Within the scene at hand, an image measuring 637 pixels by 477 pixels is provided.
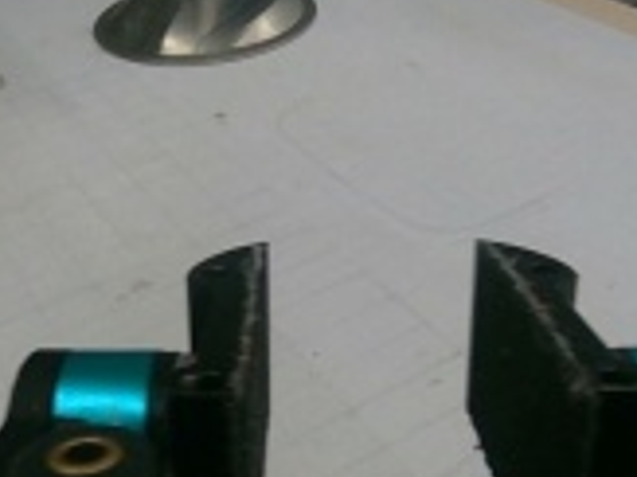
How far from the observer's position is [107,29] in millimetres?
559

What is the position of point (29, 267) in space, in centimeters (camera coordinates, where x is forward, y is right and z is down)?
(35.9, -12.4, 1.3)

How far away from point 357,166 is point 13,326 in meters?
0.176

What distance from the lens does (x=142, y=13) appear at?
569 millimetres

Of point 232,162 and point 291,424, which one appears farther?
point 232,162

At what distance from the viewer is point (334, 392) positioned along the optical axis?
0.292 m

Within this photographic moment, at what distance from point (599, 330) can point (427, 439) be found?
0.273 ft

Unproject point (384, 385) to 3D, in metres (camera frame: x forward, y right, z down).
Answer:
(0.293, 0.023, 0.051)

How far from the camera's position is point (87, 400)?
7.8 cm

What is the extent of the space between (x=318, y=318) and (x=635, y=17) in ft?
1.095

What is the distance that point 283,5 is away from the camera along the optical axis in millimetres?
568

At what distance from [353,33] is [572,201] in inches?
8.62

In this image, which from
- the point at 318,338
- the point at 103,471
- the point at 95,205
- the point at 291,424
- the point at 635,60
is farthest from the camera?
the point at 635,60

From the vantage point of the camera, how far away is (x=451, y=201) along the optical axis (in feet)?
1.259

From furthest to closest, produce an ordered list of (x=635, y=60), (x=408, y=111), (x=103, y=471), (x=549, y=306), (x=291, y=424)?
(x=635, y=60) → (x=408, y=111) → (x=291, y=424) → (x=549, y=306) → (x=103, y=471)

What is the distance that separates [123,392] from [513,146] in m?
0.365

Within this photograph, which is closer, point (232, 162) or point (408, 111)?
point (232, 162)

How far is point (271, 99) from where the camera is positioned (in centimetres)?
47.3

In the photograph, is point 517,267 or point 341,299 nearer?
point 517,267

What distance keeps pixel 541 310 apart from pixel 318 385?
214 mm

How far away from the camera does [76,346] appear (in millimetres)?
318

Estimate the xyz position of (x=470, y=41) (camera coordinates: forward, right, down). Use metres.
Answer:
(0.523, 0.091, -0.118)

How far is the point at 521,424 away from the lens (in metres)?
0.089
